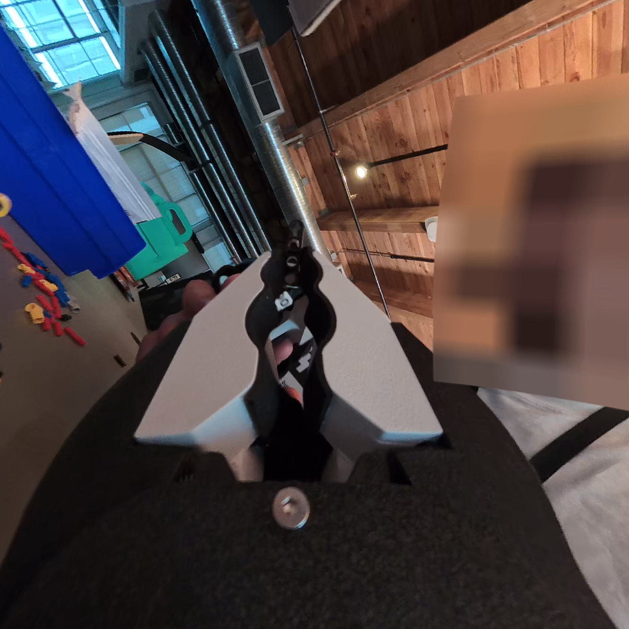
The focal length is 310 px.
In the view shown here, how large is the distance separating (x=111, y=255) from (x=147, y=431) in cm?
40.3

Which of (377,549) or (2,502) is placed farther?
(2,502)

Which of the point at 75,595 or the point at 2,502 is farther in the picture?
the point at 2,502

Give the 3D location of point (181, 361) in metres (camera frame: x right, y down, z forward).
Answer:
(-0.036, 0.012, 0.081)

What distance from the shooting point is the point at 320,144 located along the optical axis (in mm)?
4000

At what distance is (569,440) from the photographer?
0.260 m

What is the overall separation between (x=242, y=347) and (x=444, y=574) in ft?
0.200

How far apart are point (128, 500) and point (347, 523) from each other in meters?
0.038

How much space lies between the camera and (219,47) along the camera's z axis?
3.004 metres

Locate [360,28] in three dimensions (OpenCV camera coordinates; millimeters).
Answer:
(401, -2635, 2656)

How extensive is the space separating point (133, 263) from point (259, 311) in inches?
51.94

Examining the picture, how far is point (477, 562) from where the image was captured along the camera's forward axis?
48mm

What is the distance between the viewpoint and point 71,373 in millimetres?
223

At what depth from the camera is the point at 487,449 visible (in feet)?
0.219

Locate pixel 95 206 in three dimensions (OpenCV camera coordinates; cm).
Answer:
(-26.3, -13.0, 33.8)

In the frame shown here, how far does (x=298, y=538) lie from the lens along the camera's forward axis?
1.92 inches

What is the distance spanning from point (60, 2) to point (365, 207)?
580.9 centimetres

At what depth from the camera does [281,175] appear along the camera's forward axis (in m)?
3.667

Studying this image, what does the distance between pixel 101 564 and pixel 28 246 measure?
1.301ft

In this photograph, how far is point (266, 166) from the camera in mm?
3715

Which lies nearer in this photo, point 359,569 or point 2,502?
point 359,569
